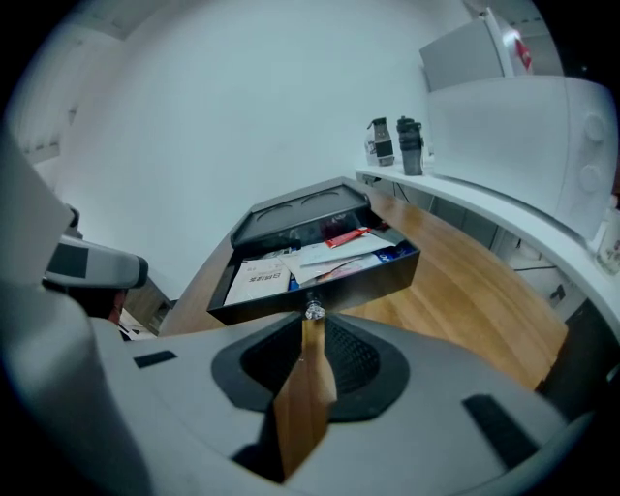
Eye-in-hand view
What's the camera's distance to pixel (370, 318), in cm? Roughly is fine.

Approx. 14 centimeters.

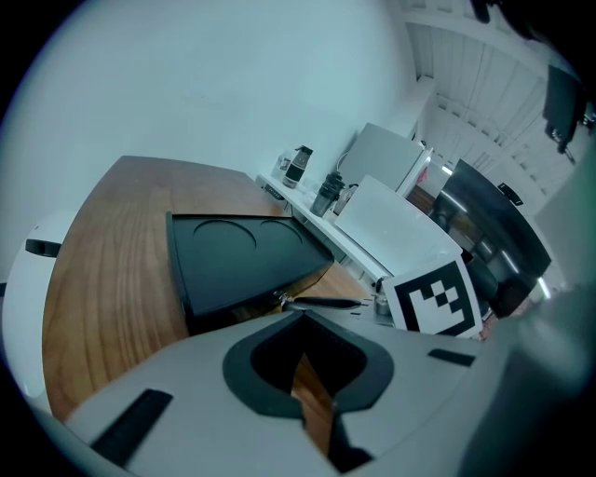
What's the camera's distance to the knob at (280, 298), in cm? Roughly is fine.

Approx. 18 centimeters.

